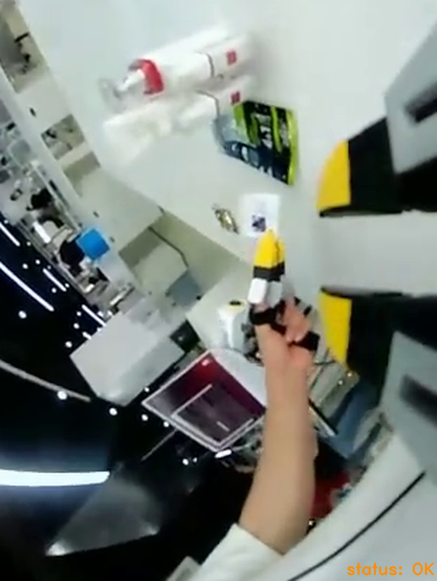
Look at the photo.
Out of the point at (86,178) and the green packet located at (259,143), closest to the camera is the green packet located at (259,143).
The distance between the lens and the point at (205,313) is 2.23 m.
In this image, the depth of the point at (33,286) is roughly 4.76 m.
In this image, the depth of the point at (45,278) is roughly 4.88 m.
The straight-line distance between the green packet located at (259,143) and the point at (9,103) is 2.82 m.
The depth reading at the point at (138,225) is 3.08 m.
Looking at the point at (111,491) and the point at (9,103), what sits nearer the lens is the point at (111,491).
